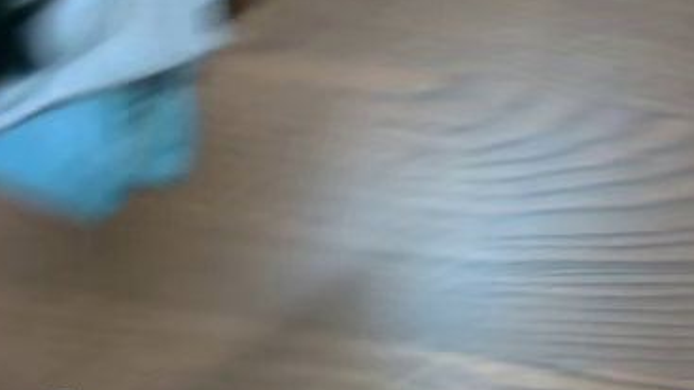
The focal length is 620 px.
camera range to the point at x=589, y=358 - 27.2 cm
camera range to the point at x=229, y=228 - 26.8 cm
camera range to the point at x=503, y=326 - 27.1 cm
